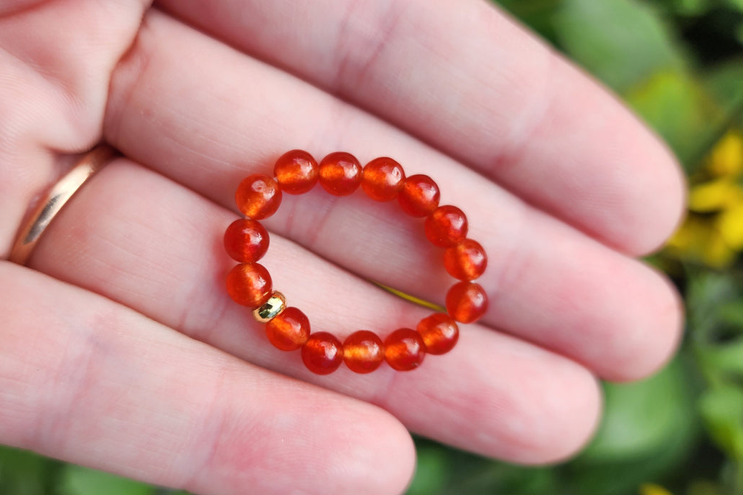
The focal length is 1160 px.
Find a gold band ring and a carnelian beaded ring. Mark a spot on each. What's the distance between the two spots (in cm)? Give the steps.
Gold band ring: at (57, 201), depth ~ 12.0 cm
Carnelian beaded ring: at (376, 189), depth ~ 12.5 cm
Difference in the image plane ~ 3.3 cm
Depth difference = 12.5 - 12.0 = 0.5 cm
Total distance = sqrt(difference in the image plane**2 + depth difference**2) = sqrt(3.3**2 + 0.5**2) = 3.3 cm
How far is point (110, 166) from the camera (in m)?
0.124
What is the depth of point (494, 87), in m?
0.125
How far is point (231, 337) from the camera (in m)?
0.123
